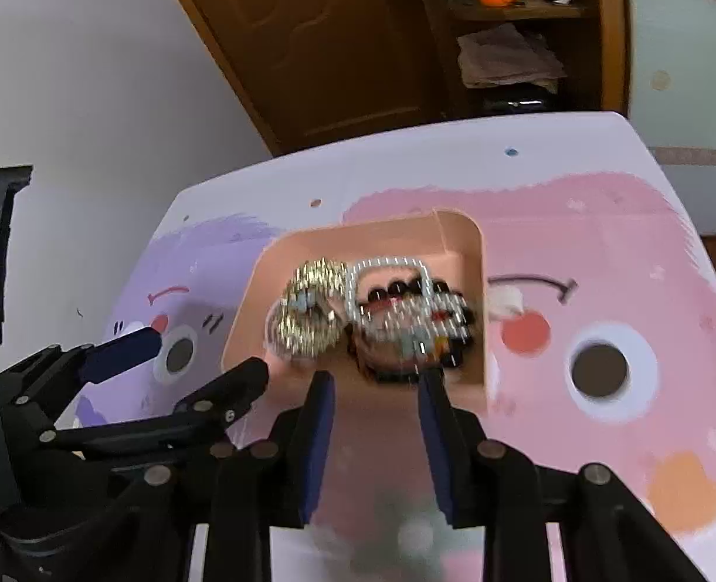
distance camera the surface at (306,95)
Approximately 135.0 centimeters.
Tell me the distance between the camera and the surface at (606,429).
Approximately 16.5 centimeters.
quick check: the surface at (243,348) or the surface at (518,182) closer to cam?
The surface at (243,348).
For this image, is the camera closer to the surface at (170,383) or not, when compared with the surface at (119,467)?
No.
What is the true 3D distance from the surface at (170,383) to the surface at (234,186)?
Approximately 29.0 centimeters.
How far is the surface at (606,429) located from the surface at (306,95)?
Approximately 153.7 centimeters.
